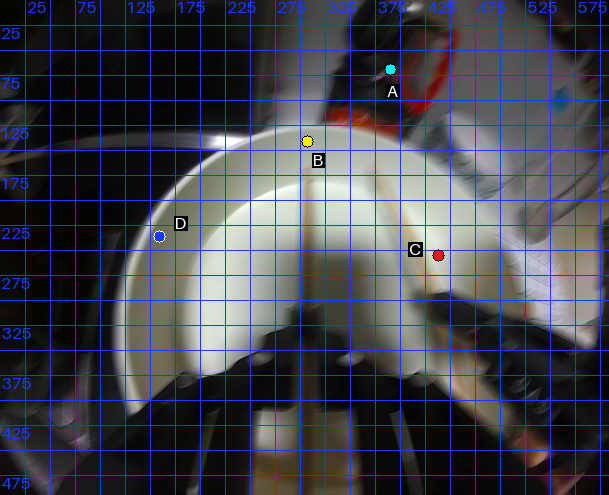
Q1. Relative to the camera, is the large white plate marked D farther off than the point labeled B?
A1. no

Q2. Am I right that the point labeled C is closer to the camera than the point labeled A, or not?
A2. no

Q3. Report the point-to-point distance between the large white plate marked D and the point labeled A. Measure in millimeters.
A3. 210 millimetres

